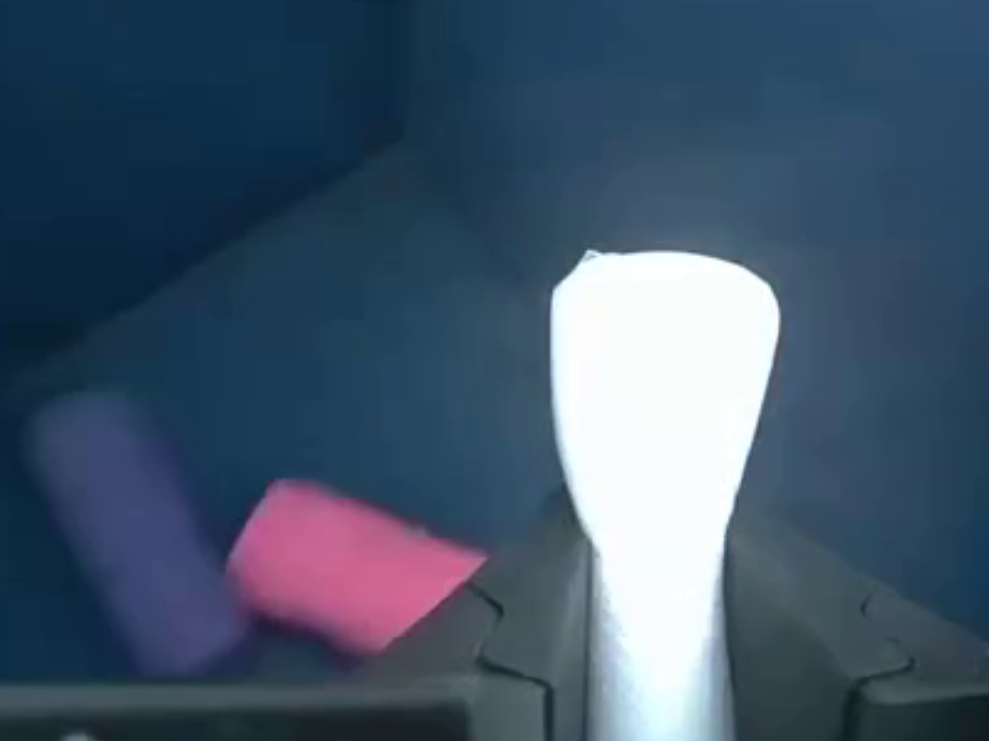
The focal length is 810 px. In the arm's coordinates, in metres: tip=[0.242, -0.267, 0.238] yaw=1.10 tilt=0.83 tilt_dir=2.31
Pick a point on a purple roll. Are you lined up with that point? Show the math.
Purple roll: pixel (142, 531)
Going straight down, the gripper lands at: (642, 510)
Error right in the image ~ -0.084 m
Error up in the image ~ 0.030 m (as if seen from straight overhead; perspective puts the point's pixel below the landing spot)
Image right, in the arm's axes = (cos(yaw), sin(yaw)) = (cos(1.10), sin(1.10)) = (0.454, 0.891)
Image up, in the arm's axes = (-sin(yaw), cos(yaw)) = (-0.891, 0.454)
Move = error right * image right + error up * image up = -0.084 * (0.454, 0.891) + 0.030 * (-0.891, 0.454) = (-0.065, -0.061) m
Goal = tip + move = (0.242, -0.267) + (-0.065, -0.061) = (0.177, -0.328) m
Length of the move = sqrt((-0.065)**2 + (-0.061)**2) = 0.089 m
Lined up (within 0.02 m)? 0.089 >= 0.02, so no
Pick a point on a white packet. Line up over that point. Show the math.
White packet: pixel (663, 395)
Going straight down, the gripper lands at: (642, 510)
Error right in the image ~ -0.007 m (as if seen from straight overhead; perspective puts the point's pixel right of the landing spot)
Error up in the image ~ 0.009 m
Image right, in the arm's axes = (cos(yaw), sin(yaw)) = (cos(1.10), sin(1.10)) = (0.454, 0.891)
Image up, in the arm's axes = (-sin(yaw), cos(yaw)) = (-0.891, 0.454)
Move = error right * image right + error up * image up = -0.007 * (0.454, 0.891) + 0.009 * (-0.891, 0.454) = (-0.011, -0.002) m
Goal = tip + move = (0.242, -0.267) + (-0.011, -0.002) = (0.231, -0.269) m
Length of the move = sqrt((-0.011)**2 + (-0.002)**2) = 0.011 m
Lined up to begin with (within 0.02 m)? 0.011 < 0.02, so yes
